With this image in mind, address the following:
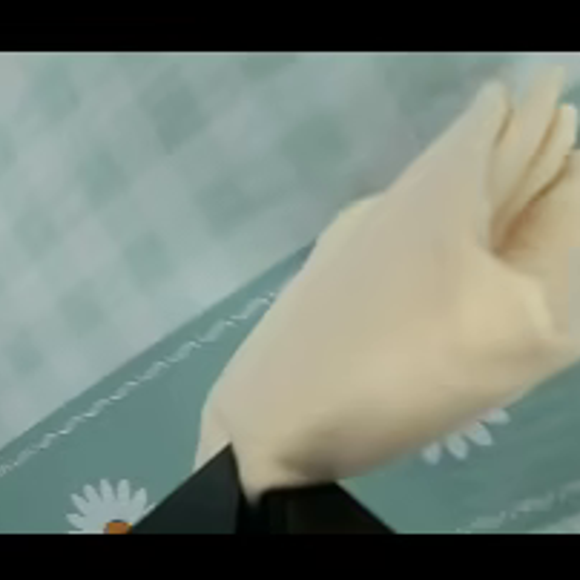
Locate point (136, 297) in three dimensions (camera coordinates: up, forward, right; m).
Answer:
(-0.006, 0.541, -0.128)

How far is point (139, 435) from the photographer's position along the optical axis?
1.836 feet

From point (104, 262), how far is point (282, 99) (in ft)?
0.651

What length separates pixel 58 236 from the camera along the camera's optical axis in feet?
1.822

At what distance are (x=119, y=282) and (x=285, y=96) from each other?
0.664 ft

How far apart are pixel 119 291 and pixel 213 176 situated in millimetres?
129

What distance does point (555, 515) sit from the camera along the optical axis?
1.529 ft

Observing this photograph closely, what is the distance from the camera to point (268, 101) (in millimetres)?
485

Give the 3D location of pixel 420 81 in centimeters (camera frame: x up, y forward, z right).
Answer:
(13.8, 45.3, 8.6)

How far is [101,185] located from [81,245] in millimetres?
55

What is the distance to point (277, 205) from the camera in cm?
49.3

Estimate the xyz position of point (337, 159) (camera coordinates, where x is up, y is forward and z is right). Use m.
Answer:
(0.092, 0.475, 0.033)

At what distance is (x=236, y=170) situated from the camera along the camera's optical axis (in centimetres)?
49.9

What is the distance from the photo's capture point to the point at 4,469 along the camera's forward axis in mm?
616

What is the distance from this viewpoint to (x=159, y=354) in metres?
0.541

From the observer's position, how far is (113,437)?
570 mm

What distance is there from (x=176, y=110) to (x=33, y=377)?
276mm

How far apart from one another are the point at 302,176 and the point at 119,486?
12.55 inches
